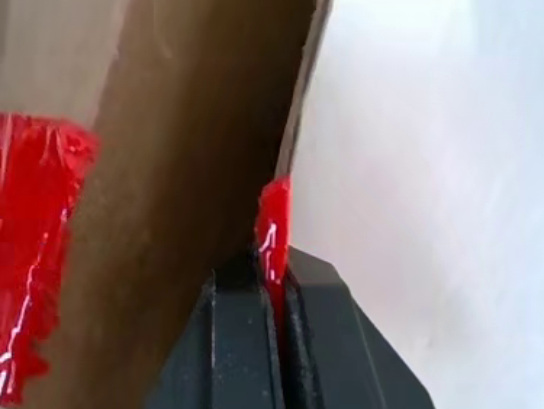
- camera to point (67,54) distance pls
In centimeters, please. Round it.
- I'd estimate 10 cm.
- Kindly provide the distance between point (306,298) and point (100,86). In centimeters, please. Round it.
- That's roughly 5 cm.
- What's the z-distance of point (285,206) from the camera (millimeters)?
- I'd estimate 78 mm.
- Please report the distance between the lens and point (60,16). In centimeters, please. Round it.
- 11 cm from the camera.
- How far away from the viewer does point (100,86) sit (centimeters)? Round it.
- Approximately 10 cm.
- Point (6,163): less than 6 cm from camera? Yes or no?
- no
